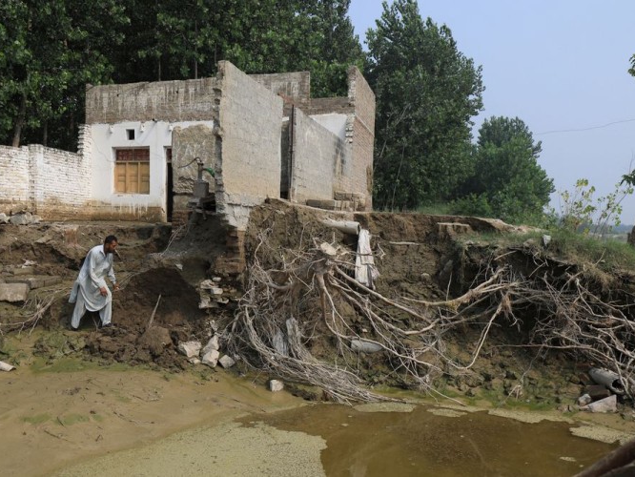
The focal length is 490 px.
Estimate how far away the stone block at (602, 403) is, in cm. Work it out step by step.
Endpoints: (584, 407), (617, 403)
Physical size: about 33.4 cm
Size in pixels = sqrt((617 - 584)^2 + (407 - 403)^2) = 33 px
Depth = focal length * physical size / size in pixels = 490 * 33.4 / 33 = 495.9 cm
